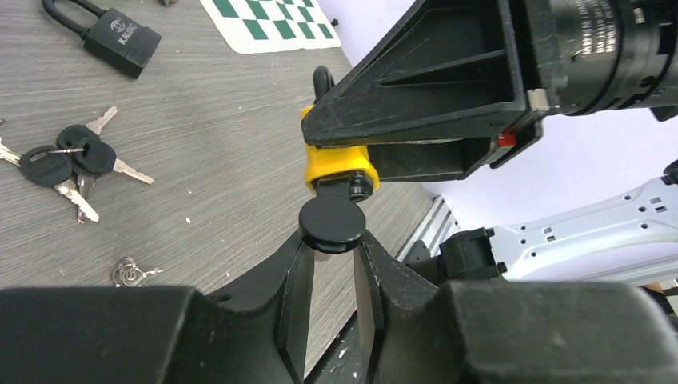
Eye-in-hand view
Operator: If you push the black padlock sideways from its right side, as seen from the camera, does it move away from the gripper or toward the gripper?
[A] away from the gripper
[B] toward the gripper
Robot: A
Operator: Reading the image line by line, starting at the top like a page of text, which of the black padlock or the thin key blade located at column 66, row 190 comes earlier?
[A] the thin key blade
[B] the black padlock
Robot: B
